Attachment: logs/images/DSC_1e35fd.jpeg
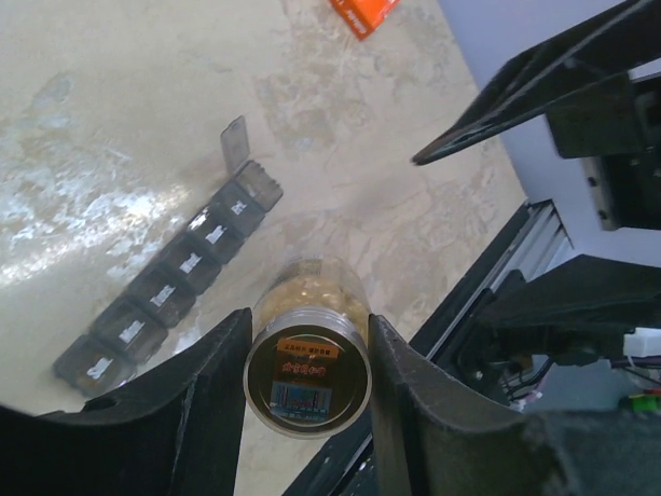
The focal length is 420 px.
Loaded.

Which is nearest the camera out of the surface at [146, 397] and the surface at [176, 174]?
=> the surface at [146, 397]
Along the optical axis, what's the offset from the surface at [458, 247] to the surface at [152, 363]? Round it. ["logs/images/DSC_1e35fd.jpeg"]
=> about -10 inches
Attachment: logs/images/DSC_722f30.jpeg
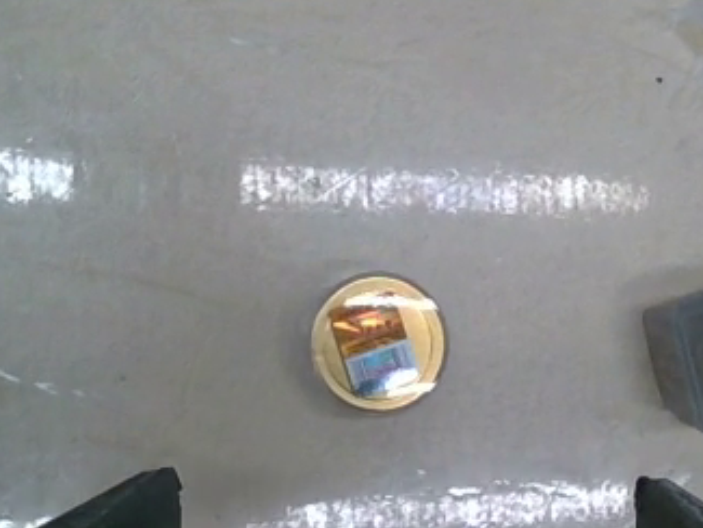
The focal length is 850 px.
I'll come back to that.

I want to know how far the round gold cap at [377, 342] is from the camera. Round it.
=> about 9 inches
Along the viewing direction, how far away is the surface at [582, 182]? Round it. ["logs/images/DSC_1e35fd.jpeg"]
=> about 26 inches
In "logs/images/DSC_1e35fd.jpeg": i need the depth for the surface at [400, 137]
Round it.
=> about 19 inches
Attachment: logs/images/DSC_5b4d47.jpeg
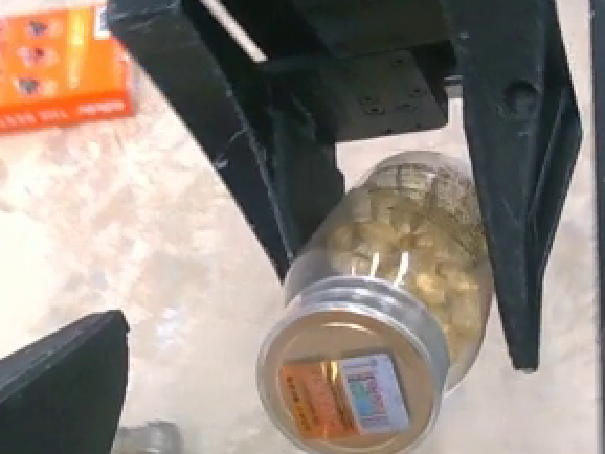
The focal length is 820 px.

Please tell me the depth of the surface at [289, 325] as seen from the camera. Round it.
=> about 7 inches
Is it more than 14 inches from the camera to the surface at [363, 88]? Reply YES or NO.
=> NO
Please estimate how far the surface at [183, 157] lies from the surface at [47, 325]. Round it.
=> about 5 inches
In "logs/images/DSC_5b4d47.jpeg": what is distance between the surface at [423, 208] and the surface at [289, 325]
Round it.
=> about 2 inches
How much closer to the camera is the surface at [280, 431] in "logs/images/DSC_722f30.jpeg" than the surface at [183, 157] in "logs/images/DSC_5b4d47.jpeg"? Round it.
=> 12 inches
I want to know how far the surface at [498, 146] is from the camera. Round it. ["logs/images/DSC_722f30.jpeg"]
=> about 10 inches
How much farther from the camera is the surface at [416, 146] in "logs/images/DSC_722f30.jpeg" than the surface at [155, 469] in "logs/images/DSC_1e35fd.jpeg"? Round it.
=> 7 inches
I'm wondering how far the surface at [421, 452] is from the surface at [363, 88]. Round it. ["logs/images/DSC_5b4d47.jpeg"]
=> about 8 inches
